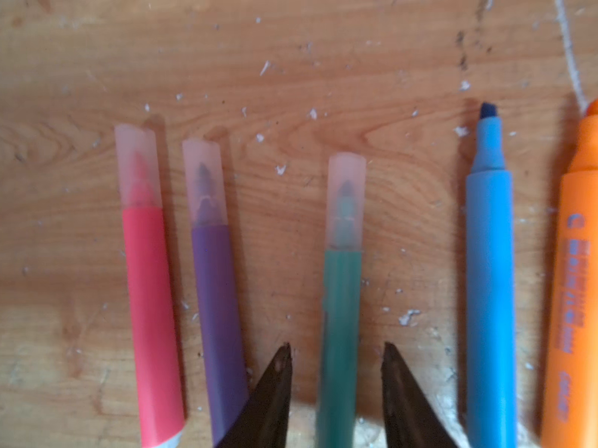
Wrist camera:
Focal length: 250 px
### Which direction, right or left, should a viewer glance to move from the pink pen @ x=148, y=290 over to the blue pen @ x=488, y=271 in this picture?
right

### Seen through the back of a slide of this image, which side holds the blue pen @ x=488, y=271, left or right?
left

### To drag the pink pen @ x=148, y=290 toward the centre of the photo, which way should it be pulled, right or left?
right

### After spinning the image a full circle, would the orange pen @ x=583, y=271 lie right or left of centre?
right

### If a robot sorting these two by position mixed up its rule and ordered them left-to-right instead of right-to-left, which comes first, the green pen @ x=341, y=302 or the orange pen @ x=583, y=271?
the green pen

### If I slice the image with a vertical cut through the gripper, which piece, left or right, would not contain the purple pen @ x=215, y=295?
right

